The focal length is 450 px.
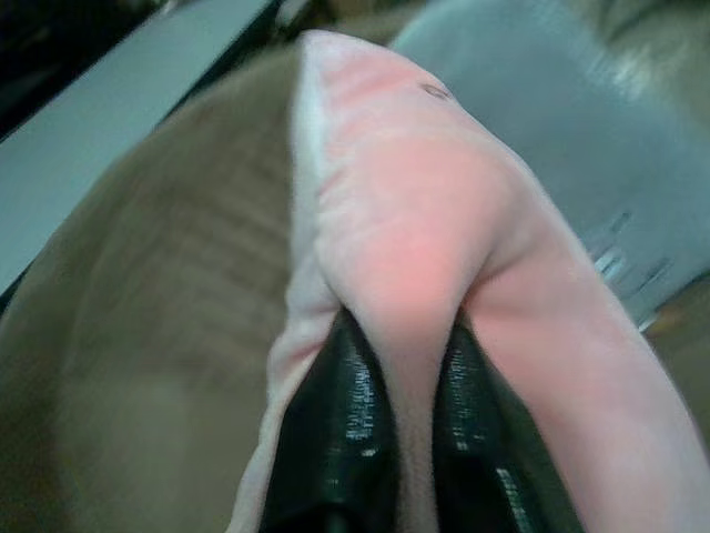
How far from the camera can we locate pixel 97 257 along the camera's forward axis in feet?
1.361

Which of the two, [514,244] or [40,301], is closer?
[514,244]

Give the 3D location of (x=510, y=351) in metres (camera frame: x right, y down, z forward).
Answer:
(0.034, 0.019, 0.100)

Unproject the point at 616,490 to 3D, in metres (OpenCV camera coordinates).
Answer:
(0.052, 0.045, 0.091)

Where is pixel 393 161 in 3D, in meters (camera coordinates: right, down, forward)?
(0.008, -0.026, 0.110)

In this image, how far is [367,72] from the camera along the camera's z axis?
0.548 feet

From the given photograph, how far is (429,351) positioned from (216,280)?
0.397 metres

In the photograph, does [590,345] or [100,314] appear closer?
[590,345]

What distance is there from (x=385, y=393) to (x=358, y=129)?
9.1 centimetres

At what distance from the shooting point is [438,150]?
0.113m

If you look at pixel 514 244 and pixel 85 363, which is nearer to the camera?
pixel 514 244

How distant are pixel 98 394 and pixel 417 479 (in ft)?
1.149

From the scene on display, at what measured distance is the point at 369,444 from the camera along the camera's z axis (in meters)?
0.060

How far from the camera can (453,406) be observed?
6.4 centimetres

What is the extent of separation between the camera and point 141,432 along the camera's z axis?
1.099ft

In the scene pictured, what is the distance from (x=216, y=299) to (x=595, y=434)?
381mm

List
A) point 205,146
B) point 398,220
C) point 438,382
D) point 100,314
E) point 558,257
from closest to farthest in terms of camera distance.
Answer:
point 438,382, point 398,220, point 558,257, point 100,314, point 205,146

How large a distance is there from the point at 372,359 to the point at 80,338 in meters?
0.377

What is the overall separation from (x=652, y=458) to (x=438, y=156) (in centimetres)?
8.2

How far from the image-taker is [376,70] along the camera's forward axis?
0.552ft

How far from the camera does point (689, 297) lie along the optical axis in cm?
42.6

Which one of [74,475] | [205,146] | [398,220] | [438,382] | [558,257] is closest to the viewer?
[438,382]

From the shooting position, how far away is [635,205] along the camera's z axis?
42.7 centimetres
